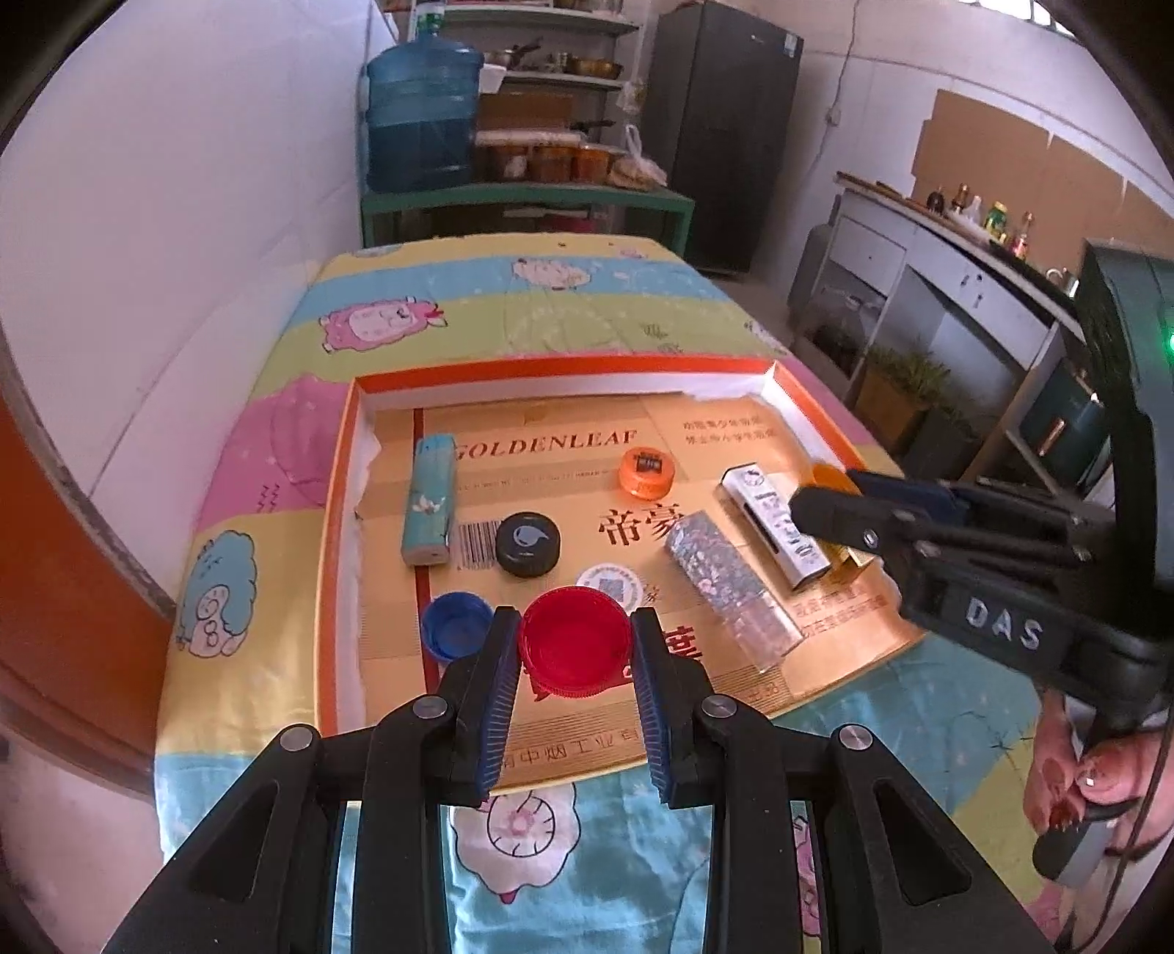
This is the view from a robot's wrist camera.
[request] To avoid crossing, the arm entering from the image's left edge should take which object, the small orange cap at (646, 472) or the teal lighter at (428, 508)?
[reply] the teal lighter
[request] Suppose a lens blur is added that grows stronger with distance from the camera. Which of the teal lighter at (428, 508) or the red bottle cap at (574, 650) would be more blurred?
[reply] the teal lighter
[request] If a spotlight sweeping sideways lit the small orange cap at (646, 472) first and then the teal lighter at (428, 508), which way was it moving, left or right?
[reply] left
